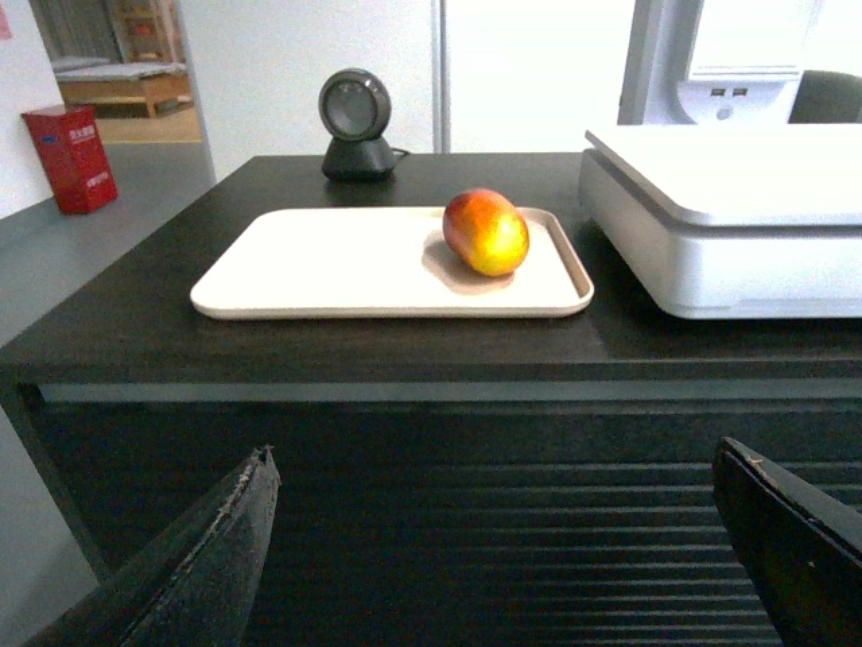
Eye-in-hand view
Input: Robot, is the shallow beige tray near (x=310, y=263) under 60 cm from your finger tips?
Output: yes
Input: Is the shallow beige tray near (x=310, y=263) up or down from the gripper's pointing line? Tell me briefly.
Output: It's down in the gripper's frame.
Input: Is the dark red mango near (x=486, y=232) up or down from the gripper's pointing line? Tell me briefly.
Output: Move the gripper down.
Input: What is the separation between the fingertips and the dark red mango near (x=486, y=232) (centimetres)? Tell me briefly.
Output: The gap is 33.5 cm.
